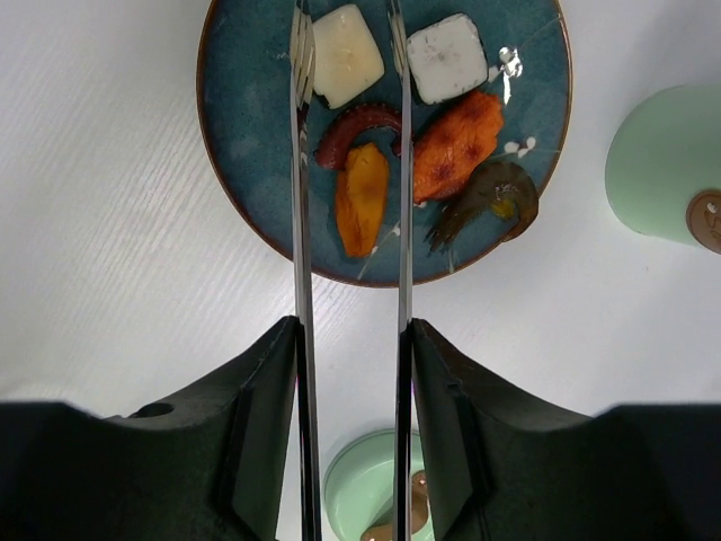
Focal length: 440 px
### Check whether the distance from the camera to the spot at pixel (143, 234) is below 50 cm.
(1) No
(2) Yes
2

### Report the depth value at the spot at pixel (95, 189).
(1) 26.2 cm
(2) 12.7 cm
1

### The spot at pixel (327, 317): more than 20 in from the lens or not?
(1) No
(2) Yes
1

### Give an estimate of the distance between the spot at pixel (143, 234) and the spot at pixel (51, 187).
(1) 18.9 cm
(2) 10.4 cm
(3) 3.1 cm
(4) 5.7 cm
4

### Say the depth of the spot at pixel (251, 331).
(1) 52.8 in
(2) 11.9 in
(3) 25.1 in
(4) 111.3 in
2

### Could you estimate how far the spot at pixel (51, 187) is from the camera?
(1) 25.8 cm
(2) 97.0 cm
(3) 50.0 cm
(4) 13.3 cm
1

